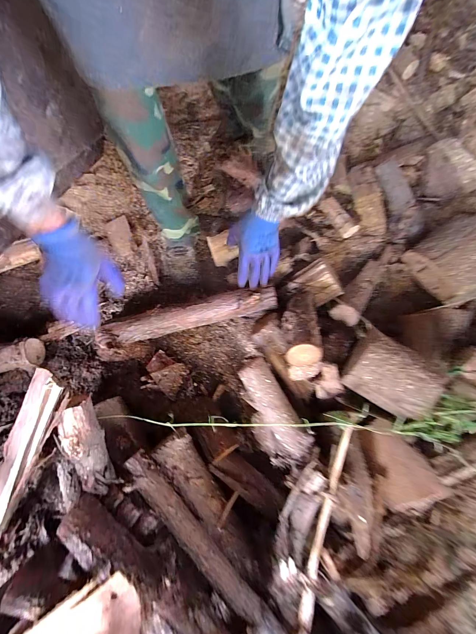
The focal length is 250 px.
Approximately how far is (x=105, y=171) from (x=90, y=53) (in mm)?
609

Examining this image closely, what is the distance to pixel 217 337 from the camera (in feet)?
2.543

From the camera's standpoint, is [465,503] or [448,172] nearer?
[465,503]

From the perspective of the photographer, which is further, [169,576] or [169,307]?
[169,307]

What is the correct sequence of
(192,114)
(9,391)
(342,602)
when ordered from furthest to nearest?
(192,114) → (9,391) → (342,602)

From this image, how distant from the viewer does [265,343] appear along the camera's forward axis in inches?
26.06

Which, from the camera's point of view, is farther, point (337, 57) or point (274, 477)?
point (274, 477)

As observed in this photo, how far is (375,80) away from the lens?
0.984 ft

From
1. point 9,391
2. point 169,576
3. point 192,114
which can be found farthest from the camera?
point 192,114

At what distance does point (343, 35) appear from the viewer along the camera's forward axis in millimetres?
263

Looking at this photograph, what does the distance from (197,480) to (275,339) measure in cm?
38.3

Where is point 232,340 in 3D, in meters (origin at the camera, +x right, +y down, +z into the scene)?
(-0.018, 0.076, 0.771)

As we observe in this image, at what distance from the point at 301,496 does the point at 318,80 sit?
0.684 meters

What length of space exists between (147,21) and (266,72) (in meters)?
0.213

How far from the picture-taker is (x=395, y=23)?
27.1cm

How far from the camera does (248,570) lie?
1.703 ft

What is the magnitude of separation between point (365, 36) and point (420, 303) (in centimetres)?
69.3

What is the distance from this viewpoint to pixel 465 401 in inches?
22.86

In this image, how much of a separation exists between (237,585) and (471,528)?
577 millimetres

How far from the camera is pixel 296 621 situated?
1.598ft

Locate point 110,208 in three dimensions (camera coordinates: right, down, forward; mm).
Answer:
(-449, -377, 904)

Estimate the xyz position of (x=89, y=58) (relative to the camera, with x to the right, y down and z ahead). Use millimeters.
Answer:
(-207, -357, 370)

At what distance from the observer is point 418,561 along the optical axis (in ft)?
1.953
